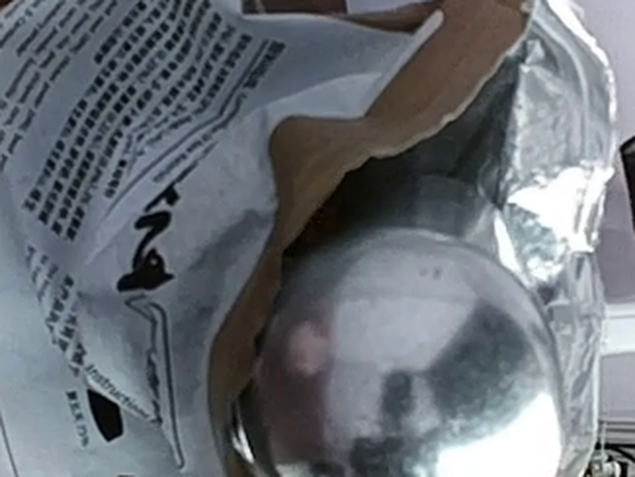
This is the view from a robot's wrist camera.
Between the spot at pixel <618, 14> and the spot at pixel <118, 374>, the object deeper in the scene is the spot at pixel <618, 14>.
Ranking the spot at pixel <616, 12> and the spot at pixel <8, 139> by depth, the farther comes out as the spot at pixel <616, 12>.
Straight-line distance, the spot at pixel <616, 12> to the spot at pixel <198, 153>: 22.7 inches.
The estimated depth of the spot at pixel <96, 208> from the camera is 6.2 inches.
